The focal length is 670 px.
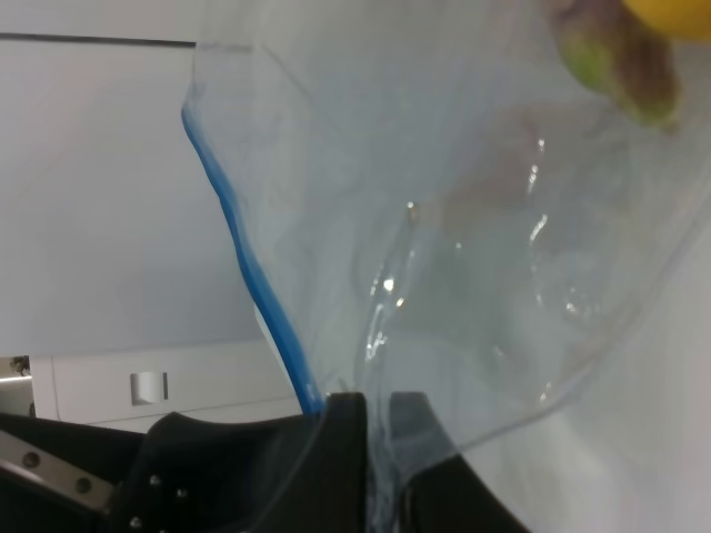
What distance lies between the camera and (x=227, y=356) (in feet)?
4.500

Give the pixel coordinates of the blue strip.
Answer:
[239,245]

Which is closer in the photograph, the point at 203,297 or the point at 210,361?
the point at 203,297

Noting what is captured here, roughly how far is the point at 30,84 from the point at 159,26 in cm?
13.5

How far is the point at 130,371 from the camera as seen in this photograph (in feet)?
4.611

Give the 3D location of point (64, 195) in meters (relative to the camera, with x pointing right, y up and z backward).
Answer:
(-0.309, 0.075, -0.721)

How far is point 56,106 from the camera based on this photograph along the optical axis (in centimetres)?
66.5

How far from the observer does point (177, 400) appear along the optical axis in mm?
1421

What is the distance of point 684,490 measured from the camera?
19.7 cm

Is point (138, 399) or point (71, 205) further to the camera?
point (138, 399)

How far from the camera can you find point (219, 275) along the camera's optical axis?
83.5cm

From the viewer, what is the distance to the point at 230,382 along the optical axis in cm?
142.2

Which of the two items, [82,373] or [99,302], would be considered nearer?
[99,302]

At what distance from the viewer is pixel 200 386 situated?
1414 mm

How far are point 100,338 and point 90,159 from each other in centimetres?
25.1

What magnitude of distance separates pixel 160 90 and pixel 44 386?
0.922m

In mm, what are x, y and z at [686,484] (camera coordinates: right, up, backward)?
(94, -63, -197)

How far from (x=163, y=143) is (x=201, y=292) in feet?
0.683
